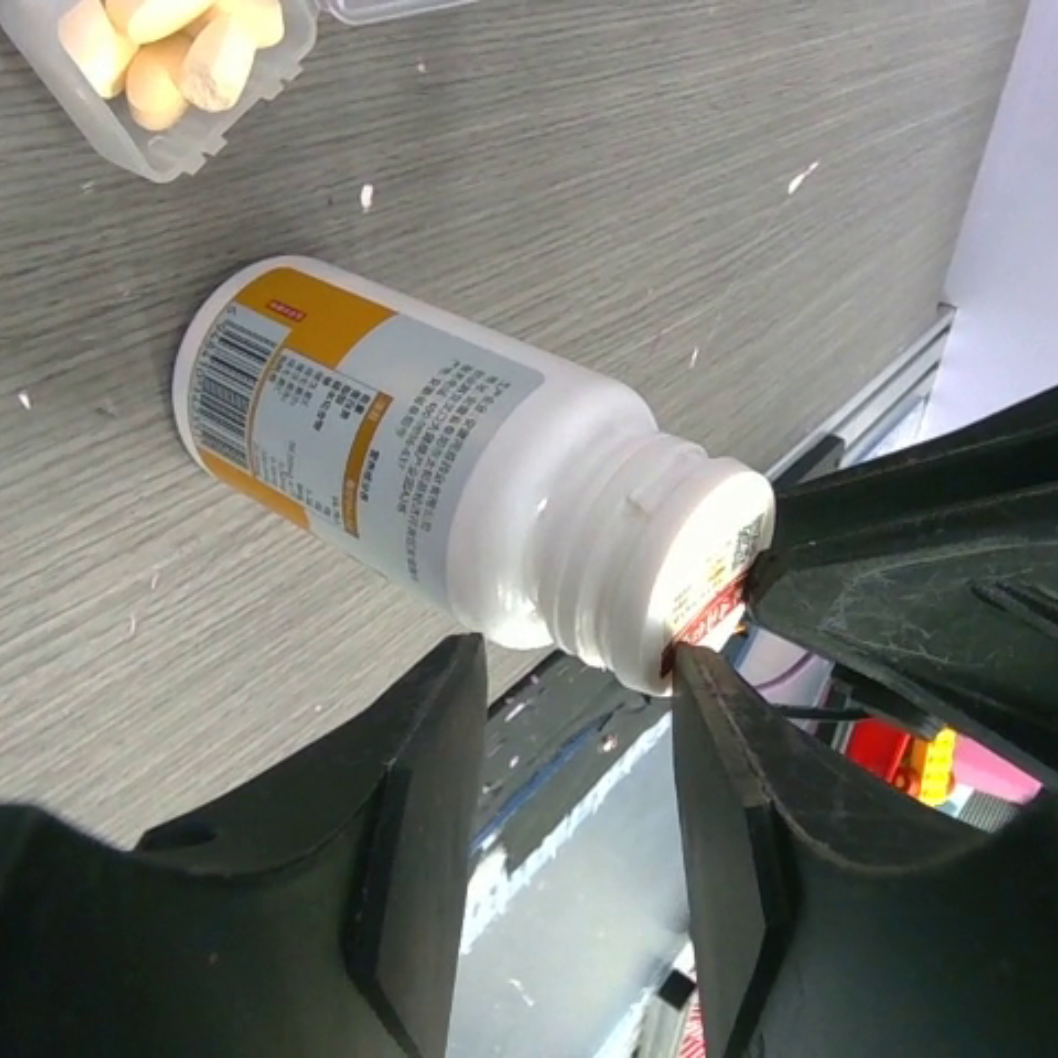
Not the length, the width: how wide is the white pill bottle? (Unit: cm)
~4.3 centimeters

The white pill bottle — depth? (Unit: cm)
~14.4 centimeters

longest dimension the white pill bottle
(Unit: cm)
~10.9 centimeters

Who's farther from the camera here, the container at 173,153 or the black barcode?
the black barcode

